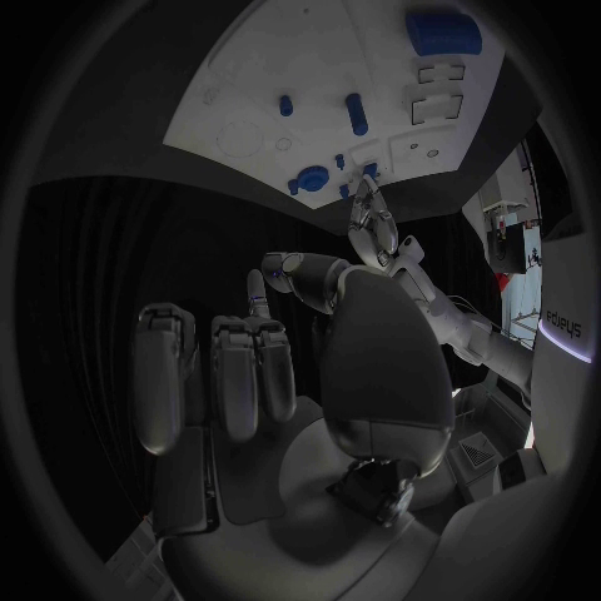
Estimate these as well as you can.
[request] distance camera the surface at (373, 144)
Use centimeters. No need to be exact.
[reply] 20 cm
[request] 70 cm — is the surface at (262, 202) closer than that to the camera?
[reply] Yes
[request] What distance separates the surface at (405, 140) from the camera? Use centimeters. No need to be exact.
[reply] 18 cm
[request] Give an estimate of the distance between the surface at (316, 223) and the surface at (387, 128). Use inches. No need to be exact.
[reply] 17 in
